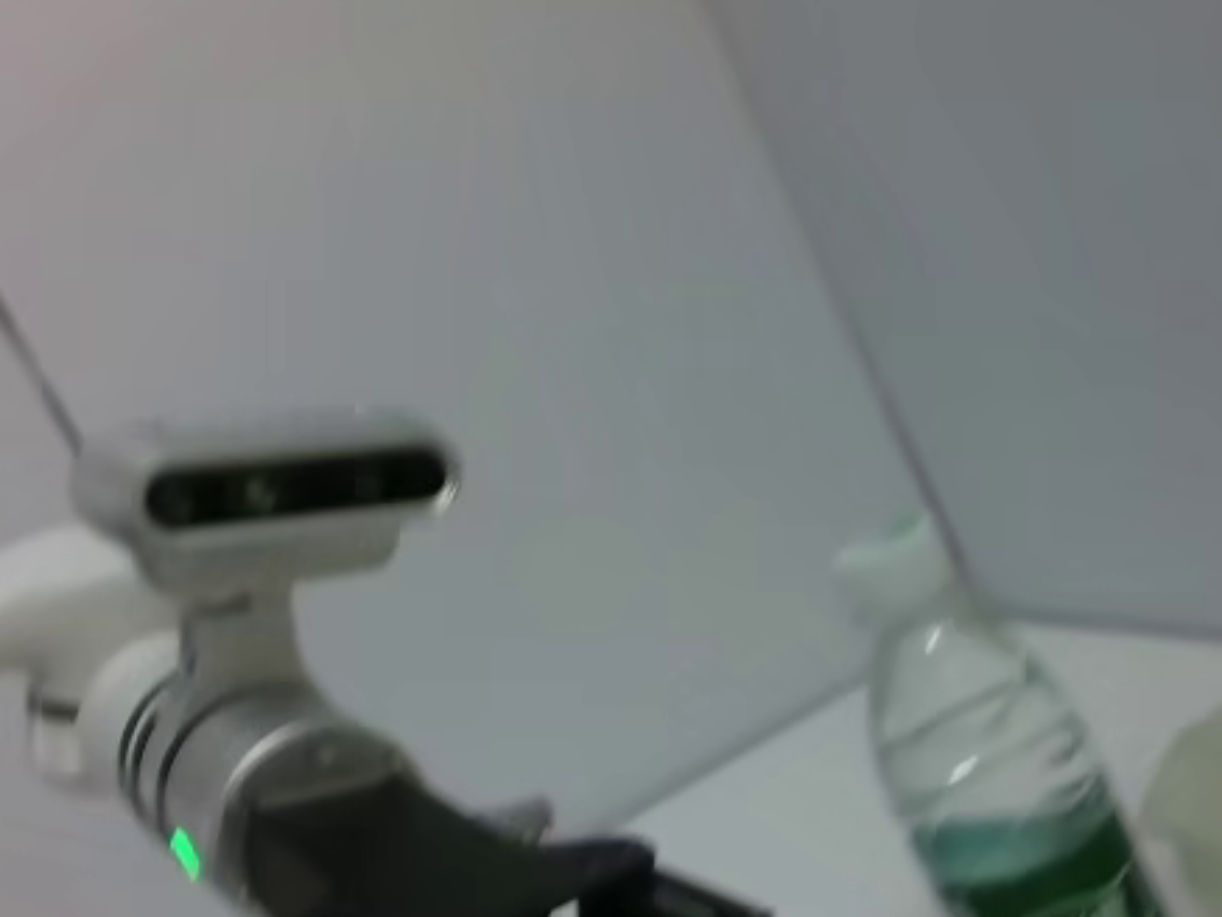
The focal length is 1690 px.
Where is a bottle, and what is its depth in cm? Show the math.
Position in the image: (994, 781)
Endpoints: (922, 863), (1105, 779)
Size in pixels = sqrt((1105 - 922)**2 + (863 - 779)**2) = 201 px
Physical size ~ 5.6 cm
Depth = focal length * physical size / size in pixels = 1690 * 5.6 / 201 = 47.1 cm
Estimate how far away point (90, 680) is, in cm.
50.5
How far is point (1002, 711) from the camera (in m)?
0.465
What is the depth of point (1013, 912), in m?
0.469
